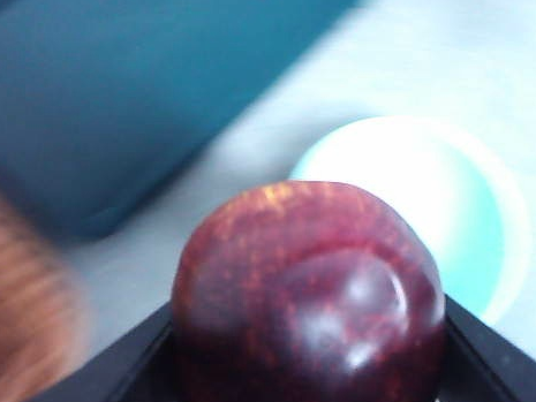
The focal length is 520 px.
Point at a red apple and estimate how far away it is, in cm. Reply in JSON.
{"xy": [308, 305], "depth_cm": 8.1}
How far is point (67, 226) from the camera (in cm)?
28.8
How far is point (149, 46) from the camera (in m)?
0.329
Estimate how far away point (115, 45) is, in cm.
32.6
